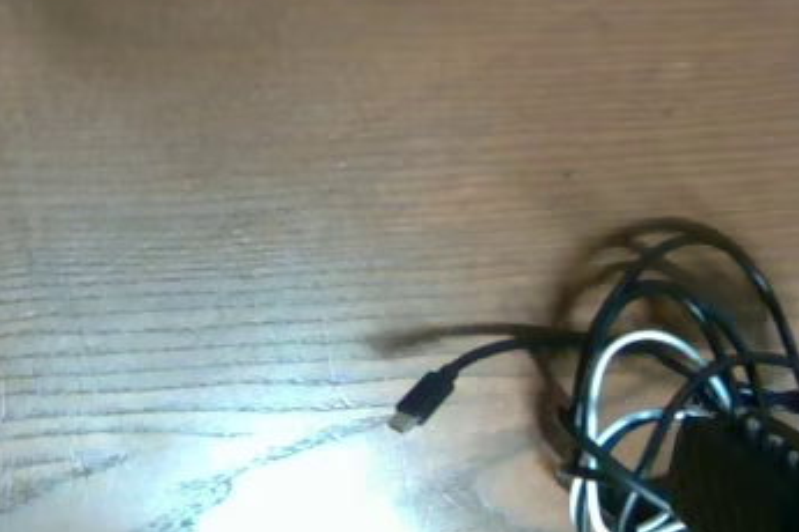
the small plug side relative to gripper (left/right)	right
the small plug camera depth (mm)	266
